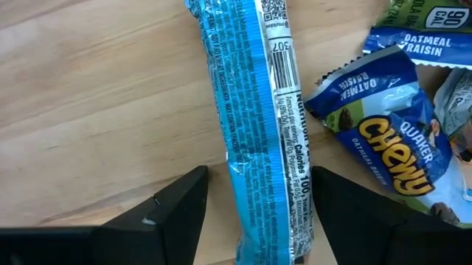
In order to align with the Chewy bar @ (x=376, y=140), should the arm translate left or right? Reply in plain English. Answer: With the gripper as reference, the Chewy bar @ (x=376, y=140) sits to the right.
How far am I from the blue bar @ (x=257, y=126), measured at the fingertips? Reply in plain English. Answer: The blue bar @ (x=257, y=126) is located 3.2 centimeters from the end effector's fingertips.
